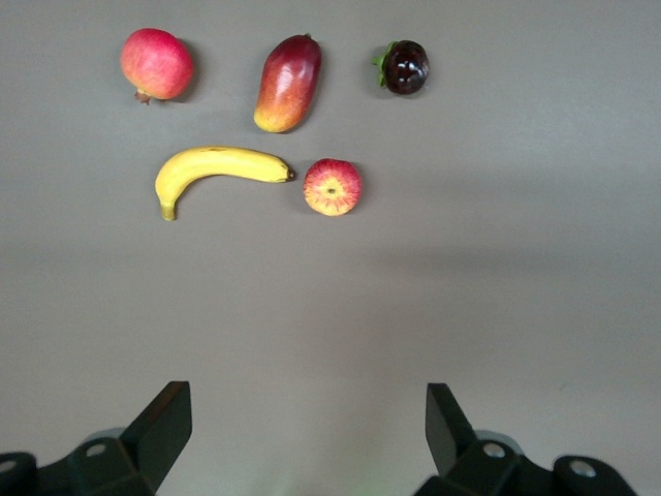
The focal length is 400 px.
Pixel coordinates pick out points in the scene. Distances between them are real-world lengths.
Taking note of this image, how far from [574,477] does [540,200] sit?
53.6 cm

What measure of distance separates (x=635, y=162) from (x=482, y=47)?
26.5 cm

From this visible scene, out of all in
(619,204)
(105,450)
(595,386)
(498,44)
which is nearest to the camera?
(105,450)

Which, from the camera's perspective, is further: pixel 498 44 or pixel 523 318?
pixel 523 318

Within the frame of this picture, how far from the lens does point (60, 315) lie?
24.12 inches

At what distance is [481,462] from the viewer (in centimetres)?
10.0

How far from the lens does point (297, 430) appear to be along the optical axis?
0.658 metres

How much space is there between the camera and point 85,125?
54.3 cm

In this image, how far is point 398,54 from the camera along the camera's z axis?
470 mm

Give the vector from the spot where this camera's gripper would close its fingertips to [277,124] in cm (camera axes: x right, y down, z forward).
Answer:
(-6.0, -22.1, 33.4)

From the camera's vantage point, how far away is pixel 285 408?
2.126 feet

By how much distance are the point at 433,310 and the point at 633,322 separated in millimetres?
306

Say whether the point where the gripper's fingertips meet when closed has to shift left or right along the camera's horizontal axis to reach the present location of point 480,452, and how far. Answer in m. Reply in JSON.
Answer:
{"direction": "right", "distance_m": 0.049}

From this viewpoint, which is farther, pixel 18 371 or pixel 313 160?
pixel 18 371

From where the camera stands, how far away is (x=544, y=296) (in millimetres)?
594

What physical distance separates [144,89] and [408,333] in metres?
0.489

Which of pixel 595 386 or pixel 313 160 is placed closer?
pixel 313 160

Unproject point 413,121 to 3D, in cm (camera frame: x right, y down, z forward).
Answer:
(10.7, -17.6, 53.6)

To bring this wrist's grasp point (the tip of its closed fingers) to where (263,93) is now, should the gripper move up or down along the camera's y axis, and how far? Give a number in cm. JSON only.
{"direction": "up", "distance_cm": 25.6}

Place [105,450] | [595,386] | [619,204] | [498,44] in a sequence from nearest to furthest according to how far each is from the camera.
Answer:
[105,450], [498,44], [619,204], [595,386]

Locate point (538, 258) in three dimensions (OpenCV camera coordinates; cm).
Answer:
(29.8, 0.9, 58.0)

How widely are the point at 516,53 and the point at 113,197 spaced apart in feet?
1.911

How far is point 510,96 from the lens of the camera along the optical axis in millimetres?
526

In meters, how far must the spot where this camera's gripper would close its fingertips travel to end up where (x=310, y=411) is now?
0.524

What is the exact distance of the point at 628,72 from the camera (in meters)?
0.517

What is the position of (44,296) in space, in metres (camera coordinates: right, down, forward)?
(-0.440, 0.067, 0.605)

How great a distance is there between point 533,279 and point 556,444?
297 millimetres
